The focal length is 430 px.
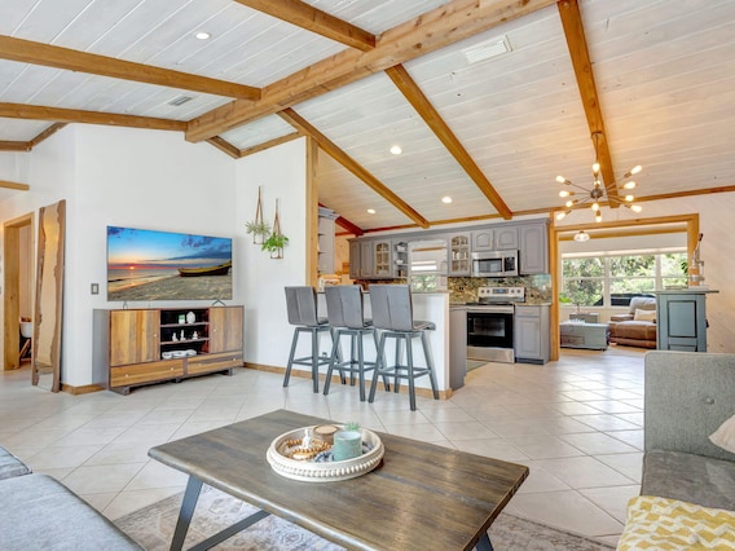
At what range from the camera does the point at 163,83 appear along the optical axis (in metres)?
3.78

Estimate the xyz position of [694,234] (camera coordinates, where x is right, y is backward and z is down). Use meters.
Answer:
(4.44, -5.73, -0.55)

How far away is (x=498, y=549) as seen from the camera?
1739 millimetres

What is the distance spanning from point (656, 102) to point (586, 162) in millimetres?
1177

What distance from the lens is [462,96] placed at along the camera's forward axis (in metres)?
4.41

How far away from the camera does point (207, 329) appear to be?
5263 millimetres

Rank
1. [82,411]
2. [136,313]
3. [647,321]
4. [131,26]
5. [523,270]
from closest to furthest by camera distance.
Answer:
[131,26], [82,411], [136,313], [523,270], [647,321]

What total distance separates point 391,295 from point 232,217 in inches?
122

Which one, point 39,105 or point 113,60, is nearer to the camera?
point 113,60

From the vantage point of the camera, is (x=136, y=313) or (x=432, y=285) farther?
(x=432, y=285)

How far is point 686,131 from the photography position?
14.9ft

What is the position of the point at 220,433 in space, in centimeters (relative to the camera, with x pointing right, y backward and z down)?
(-64, -185, 69)

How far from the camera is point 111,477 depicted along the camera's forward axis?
244 cm

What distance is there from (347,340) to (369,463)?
3529 millimetres

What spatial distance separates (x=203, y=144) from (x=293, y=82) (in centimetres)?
208

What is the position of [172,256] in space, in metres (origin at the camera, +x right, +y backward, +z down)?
(-2.34, -5.14, -0.22)

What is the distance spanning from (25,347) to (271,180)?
4.45 metres

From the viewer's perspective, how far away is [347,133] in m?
5.43

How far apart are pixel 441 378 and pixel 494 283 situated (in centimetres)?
344

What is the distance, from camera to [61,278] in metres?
4.62

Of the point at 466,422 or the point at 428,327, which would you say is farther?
the point at 428,327

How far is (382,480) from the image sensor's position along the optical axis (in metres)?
1.41

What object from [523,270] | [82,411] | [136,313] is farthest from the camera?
[523,270]
